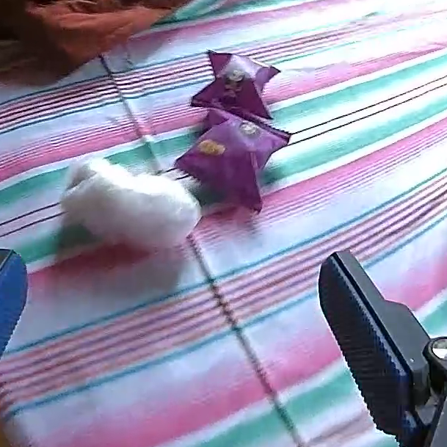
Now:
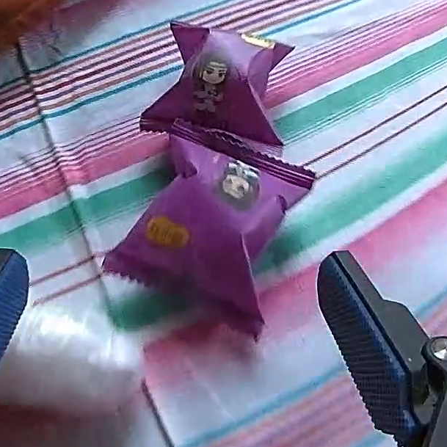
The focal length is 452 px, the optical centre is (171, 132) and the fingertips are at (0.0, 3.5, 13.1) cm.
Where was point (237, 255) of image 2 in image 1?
[250, 163]
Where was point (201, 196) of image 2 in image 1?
[230, 130]
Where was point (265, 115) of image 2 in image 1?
[264, 104]
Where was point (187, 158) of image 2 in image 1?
[220, 117]
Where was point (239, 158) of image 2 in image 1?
[250, 121]
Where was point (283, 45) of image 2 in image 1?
[275, 68]
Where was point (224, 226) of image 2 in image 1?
[243, 146]
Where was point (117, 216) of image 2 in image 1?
[173, 153]
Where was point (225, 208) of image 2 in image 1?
[243, 139]
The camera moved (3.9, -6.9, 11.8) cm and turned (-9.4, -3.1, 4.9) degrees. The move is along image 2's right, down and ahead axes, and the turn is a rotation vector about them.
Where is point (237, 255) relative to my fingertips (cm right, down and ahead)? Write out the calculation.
In image 1: (250, 163)
Lens distortion: small
Corrected for the turn = (250, 163) rotated by (9.4, 3.1, -4.9) degrees = (275, 81)
Disparity in y = 81 - 255 = -174 px
Pixels from centre = 81 - 132 = -51 px
Depth = (focal length * move down - pixels from centre * move ahead) / disparity = (452 * (-6.9) - (-51) * 11.8) / (-174) = (-3118.8 - (-601.8)) / (-174) = -2517 / (-174) = 14.5 cm
Right of the camera ≈ 2.2 cm
Down from the camera ≈ 4.1 cm
From the fingertips = (right, down, depth) - fingertips = (2.2, 4.1, 14.5) - (0.0, 3.5, 13.1) = (2.2, 0.6, 1.4) cm
Would closing now pinch that exact spot? maybe
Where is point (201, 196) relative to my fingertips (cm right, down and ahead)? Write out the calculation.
In image 1: (230, 130)
Lens distortion: small
Corrected for the turn = (230, 130) rotated by (9.4, 3.1, -4.9) degrees = (253, 49)
Disparity in y = 49 - 196 = -147 px
Pixels from centre = 49 - 132 = -83 px
Depth = (focal length * move down - pixels from centre * move ahead) / disparity = (452 * (-6.9) - (-83) * 11.8) / (-147) = (-3118.8 - (-979.4)) / (-147) = -2139.4 / (-147) = 14.6 cm
Right of the camera = (x - centre x) * depth / focal length = (201 - 171) * 14.6 / 452 = 1.0 cm
Down from the camera = (y - centre y) * depth / focal length = (196 - 132) * 14.6 / 452 = 2.1 cm
From the fingertips = (right, down, depth) - fingertips = (1.0, 2.1, 14.6) - (0.0, 3.5, 13.1) = (1.0, -1.4, 1.5) cm
Would closing now pinch that exact spot? no
